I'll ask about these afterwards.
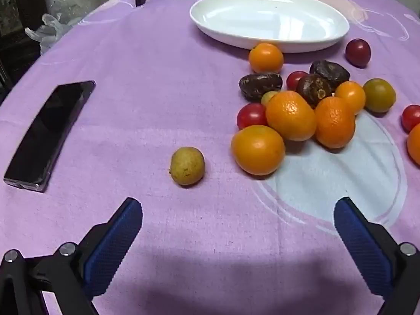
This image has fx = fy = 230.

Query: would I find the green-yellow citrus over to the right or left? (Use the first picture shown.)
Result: Right.
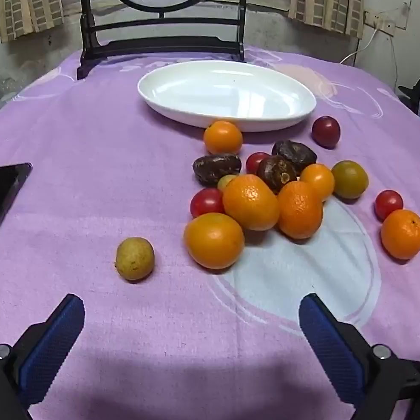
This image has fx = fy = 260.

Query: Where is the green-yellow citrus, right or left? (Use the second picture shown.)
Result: Right.
